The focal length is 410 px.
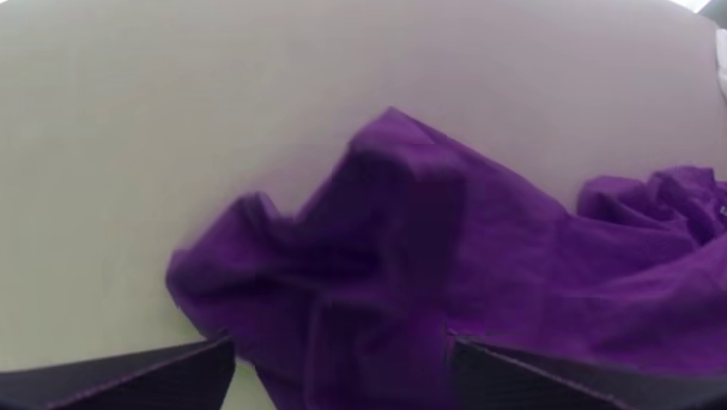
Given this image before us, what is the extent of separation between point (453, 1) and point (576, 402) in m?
0.341

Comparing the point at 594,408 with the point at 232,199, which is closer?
the point at 594,408

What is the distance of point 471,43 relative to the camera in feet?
1.001

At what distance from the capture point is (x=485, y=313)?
7.02 inches

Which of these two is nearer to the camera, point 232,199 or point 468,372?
point 468,372

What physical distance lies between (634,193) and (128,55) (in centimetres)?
36.0

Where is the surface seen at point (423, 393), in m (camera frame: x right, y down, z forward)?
(0.027, 0.080, 0.164)

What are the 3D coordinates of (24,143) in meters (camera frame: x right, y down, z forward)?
(-0.225, -0.048, 0.206)

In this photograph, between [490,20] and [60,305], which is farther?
[490,20]

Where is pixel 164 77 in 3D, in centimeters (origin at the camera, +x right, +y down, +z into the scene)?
(-12.9, -8.7, 24.2)

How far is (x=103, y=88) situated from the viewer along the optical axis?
0.758ft

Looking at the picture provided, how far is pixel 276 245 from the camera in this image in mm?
178

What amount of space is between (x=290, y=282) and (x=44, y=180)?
0.578ft

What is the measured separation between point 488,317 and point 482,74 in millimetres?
192

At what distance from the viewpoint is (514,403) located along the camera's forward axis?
0.071m

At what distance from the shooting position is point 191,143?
9.03 inches

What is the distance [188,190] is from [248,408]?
12.4 centimetres

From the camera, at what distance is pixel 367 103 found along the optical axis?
0.263m

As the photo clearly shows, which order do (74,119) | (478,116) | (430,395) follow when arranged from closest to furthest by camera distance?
1. (430,395)
2. (74,119)
3. (478,116)

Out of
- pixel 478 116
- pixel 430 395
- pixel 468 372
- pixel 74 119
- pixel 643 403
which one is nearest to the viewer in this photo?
pixel 643 403

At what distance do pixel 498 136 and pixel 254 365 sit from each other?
0.214 m

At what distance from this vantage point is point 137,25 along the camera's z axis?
254 millimetres

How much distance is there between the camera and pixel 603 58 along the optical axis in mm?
348
